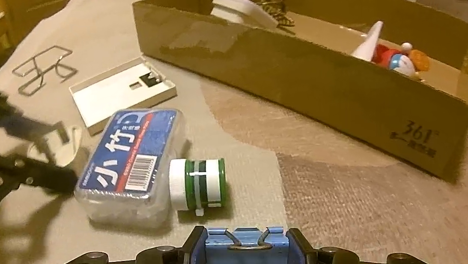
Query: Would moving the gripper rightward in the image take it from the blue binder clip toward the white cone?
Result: Yes
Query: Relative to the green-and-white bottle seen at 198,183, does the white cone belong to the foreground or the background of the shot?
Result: The background
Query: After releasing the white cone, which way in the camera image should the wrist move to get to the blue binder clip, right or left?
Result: Left
